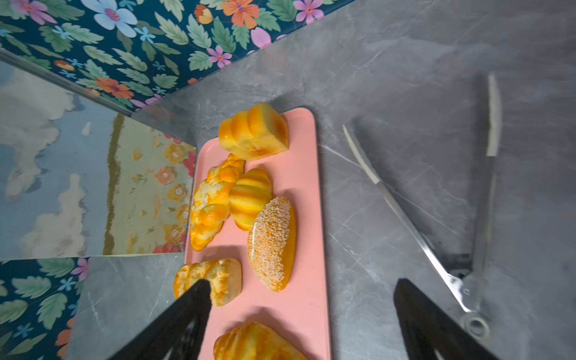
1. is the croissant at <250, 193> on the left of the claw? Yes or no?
Yes
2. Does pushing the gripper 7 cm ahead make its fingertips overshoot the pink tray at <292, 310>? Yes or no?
No
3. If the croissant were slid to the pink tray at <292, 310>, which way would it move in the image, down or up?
Down
